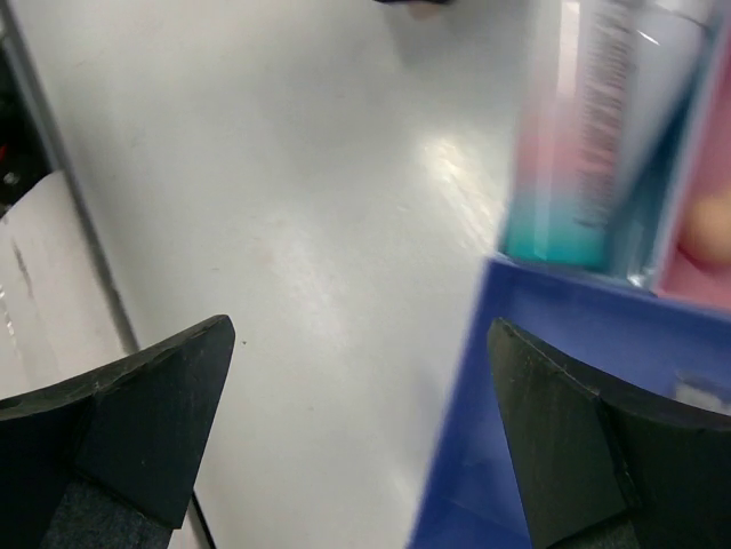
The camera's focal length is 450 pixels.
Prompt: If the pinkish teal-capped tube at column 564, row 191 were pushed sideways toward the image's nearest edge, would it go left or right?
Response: right

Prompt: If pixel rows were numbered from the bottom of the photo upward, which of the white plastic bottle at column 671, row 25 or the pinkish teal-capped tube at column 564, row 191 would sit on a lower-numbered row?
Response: the pinkish teal-capped tube

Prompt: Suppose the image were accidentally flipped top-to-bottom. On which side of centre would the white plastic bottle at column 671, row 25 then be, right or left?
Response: right

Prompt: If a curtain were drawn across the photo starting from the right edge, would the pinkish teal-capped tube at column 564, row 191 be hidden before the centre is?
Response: yes

